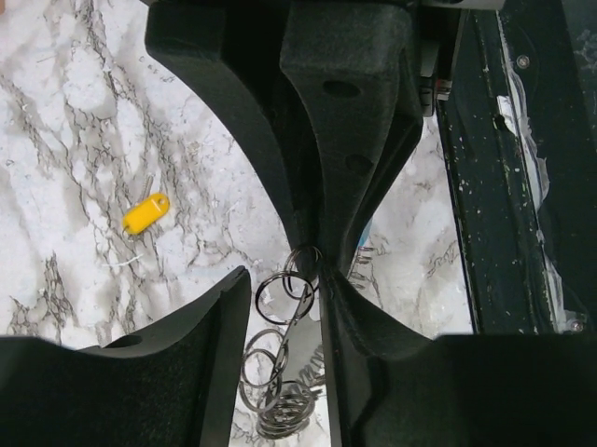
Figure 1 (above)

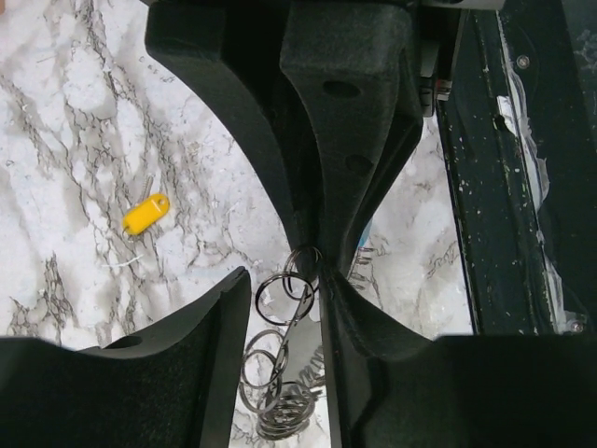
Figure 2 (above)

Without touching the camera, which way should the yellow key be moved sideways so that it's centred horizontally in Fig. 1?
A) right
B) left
A)
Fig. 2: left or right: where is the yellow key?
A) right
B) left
B)
